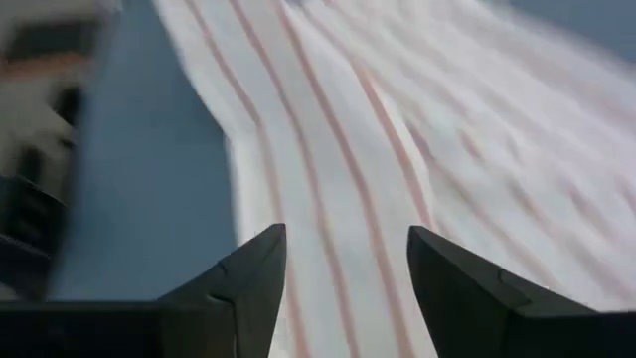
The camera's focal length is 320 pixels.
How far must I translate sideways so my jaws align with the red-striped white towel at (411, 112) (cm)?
Right: 6.9 centimeters
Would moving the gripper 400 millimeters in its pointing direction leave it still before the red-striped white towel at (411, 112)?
Nope
